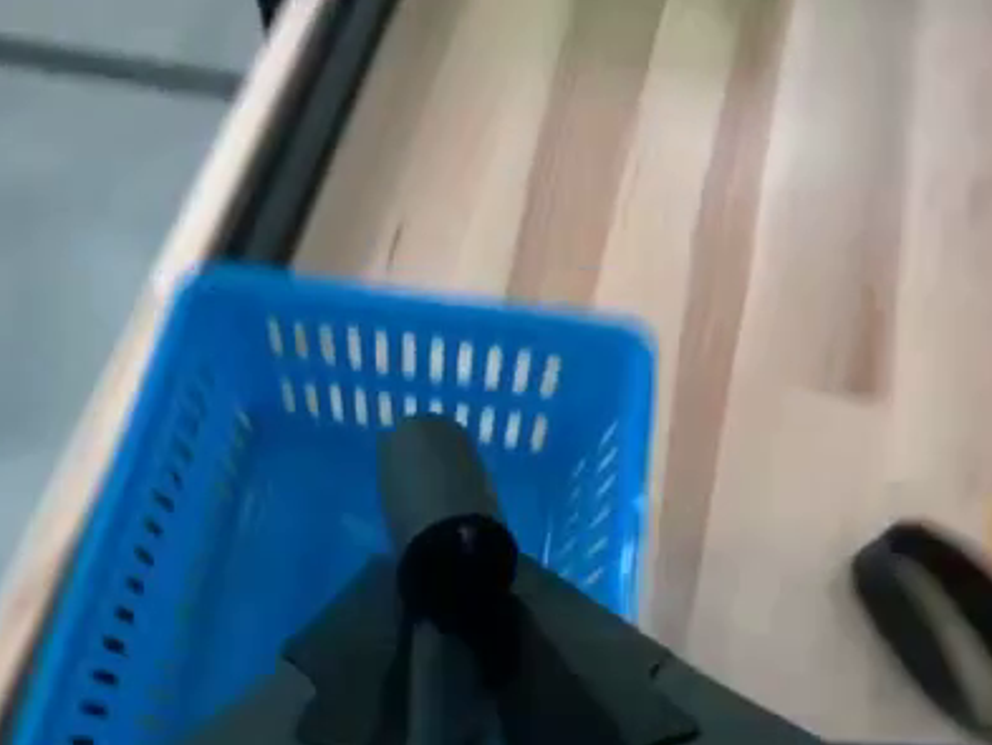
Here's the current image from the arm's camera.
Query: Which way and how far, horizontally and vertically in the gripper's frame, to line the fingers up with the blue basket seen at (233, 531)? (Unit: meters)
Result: left: 0.051; down: 0.043
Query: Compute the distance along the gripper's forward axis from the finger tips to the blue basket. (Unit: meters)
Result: 0.108
